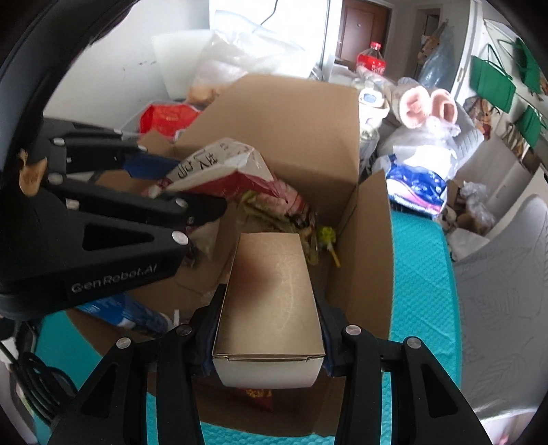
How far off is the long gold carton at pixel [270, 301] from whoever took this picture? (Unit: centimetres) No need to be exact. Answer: 9
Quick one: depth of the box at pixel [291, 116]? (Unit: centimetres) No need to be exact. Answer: 25
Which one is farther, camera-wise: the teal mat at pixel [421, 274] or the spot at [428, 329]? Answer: teal mat at pixel [421, 274]
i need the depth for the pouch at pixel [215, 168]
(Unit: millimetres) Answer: 106
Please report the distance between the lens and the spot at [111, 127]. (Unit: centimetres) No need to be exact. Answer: 40
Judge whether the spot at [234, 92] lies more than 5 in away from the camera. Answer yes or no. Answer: yes
